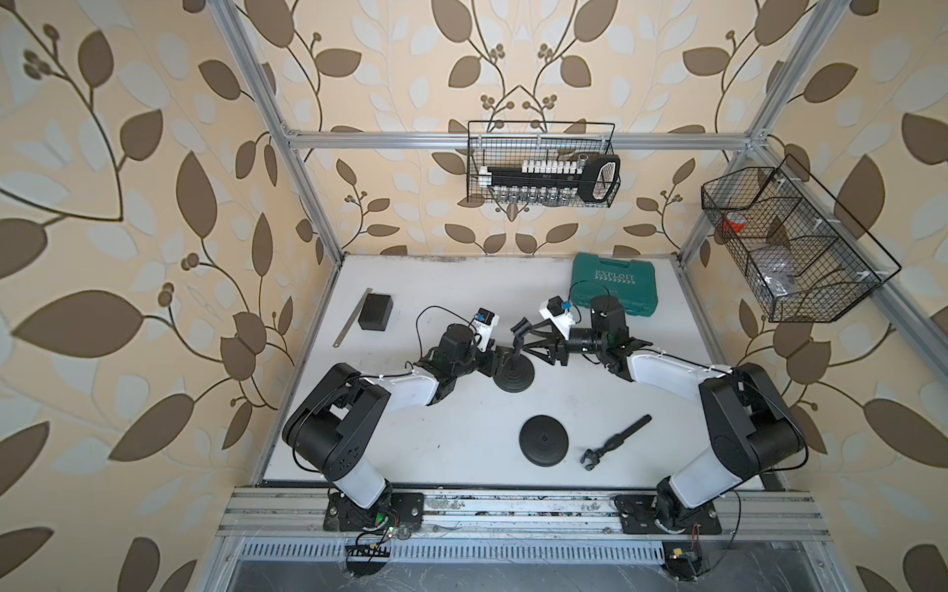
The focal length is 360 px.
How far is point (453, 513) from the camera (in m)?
0.76
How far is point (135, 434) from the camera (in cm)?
55.8
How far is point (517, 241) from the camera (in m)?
1.22
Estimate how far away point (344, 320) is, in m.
1.07
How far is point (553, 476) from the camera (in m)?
0.81
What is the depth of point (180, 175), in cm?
64.3
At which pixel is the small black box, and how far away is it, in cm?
(375, 315), 102.8 cm
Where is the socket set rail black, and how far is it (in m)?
(533, 181), 0.856 m
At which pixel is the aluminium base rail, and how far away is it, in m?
(242, 512), 0.765 m
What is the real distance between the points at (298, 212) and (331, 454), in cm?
84.0
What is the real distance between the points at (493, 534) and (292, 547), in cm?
39.8
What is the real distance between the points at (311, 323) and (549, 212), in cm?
81.2
